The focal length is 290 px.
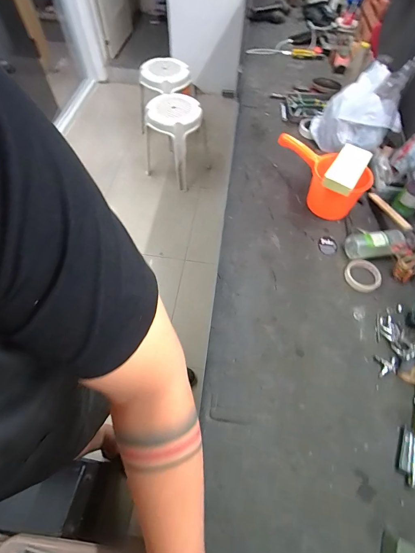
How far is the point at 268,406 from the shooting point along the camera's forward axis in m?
0.605

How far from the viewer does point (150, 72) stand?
84.12 inches

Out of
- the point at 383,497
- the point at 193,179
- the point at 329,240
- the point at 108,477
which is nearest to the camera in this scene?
the point at 383,497

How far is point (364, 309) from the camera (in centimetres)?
71.4

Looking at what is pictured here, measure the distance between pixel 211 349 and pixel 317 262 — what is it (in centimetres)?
37.8

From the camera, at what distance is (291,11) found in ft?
5.325

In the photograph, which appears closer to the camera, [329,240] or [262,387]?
[262,387]

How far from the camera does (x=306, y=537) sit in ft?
1.629

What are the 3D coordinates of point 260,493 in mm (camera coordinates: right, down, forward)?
(97, 398, 528)

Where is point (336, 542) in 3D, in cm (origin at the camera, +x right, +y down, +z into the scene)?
(22.1, 45.6, 49.1)

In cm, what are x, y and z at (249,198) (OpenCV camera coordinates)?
(13.5, -24.8, 92.7)

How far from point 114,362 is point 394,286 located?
0.756 metres

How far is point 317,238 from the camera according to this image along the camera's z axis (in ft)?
2.745

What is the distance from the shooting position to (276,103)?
1.205m

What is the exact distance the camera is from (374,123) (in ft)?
3.040

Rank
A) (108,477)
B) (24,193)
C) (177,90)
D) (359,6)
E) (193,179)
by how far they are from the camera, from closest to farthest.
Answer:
(24,193) < (108,477) < (359,6) < (177,90) < (193,179)

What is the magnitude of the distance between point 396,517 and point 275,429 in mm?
240

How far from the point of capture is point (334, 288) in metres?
0.744

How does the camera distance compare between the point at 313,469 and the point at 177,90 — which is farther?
the point at 177,90

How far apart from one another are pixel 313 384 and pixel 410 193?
1.975 ft

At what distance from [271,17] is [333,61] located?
0.602 m

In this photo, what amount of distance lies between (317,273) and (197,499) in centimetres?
60.9

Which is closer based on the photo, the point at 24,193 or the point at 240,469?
the point at 24,193
